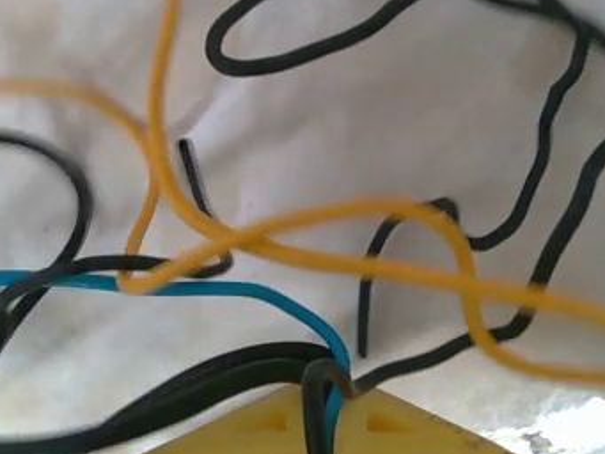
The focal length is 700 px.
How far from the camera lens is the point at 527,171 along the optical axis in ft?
0.305

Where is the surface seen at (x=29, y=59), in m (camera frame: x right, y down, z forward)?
(-0.049, -0.030, 0.124)

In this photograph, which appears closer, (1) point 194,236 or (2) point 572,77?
(2) point 572,77

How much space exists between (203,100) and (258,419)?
2.04 inches

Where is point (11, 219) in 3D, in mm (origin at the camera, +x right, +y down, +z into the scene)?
(-57, -2, 139)

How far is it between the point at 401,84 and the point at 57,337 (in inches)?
3.54

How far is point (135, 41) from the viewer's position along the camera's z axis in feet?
0.371

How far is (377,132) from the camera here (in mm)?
100

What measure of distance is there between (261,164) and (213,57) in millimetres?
18

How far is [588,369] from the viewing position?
99 millimetres

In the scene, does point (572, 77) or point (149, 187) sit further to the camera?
point (149, 187)

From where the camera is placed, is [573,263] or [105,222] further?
[105,222]

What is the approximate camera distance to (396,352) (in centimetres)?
11.2

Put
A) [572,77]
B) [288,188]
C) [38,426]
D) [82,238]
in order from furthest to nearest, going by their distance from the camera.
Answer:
[38,426] → [82,238] → [288,188] → [572,77]

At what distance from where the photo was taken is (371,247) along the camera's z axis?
10.7 cm

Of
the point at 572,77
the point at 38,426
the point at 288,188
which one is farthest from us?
the point at 38,426

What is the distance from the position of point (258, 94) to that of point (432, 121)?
1.09 inches

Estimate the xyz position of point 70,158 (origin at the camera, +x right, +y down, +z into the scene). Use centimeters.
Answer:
(-4.2, -1.3, 12.7)

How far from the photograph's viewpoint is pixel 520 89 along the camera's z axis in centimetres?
9.0

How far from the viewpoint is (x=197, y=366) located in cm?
12.9

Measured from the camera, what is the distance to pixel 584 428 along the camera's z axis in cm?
10.2
